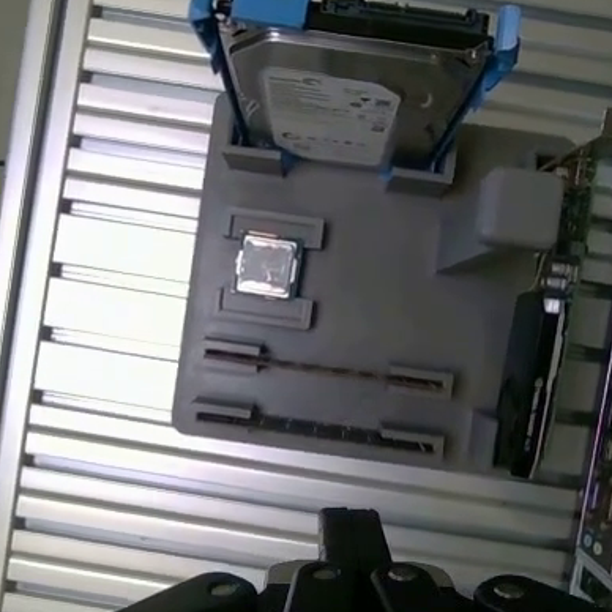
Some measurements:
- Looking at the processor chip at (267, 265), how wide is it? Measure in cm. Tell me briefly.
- Something like 3.5cm.
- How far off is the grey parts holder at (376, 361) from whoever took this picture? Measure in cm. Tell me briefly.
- Approximately 37.0cm.
